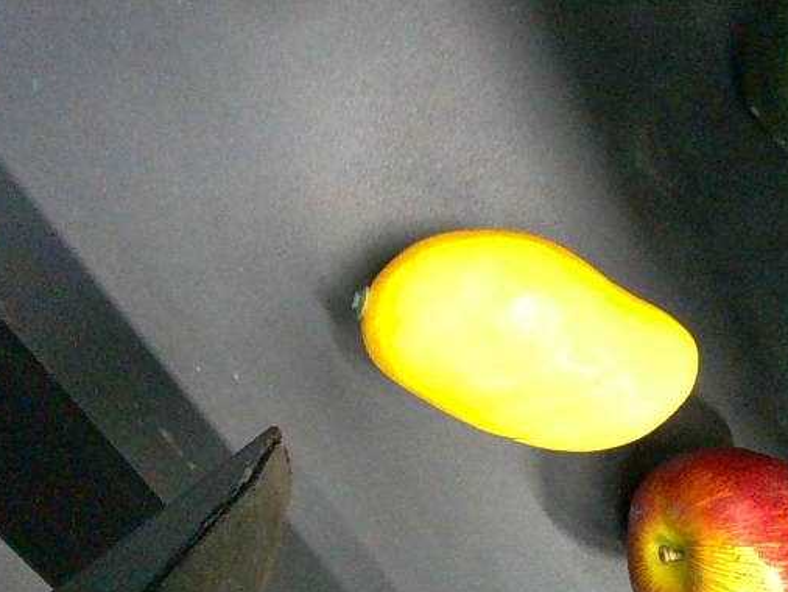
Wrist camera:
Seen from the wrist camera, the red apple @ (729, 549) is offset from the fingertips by 71 mm to the right.
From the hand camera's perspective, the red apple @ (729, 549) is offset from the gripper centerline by 95 mm down.
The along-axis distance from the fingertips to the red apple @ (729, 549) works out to 55 mm.
